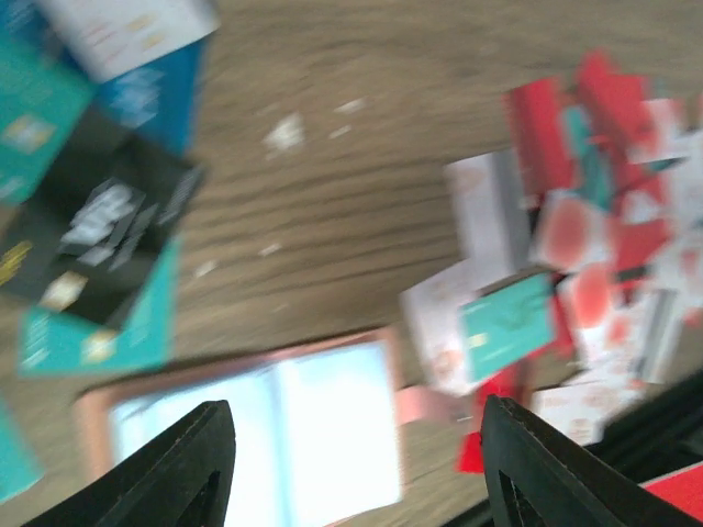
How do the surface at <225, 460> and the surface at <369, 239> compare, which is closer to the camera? the surface at <225, 460>
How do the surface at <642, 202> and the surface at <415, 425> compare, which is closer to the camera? the surface at <415, 425>
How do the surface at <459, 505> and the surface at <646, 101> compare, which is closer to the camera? the surface at <459, 505>
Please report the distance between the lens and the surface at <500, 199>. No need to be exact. That's 12 in.
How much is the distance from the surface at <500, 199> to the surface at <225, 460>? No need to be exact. Close to 10 in.
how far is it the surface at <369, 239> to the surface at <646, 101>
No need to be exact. About 12 in apart.
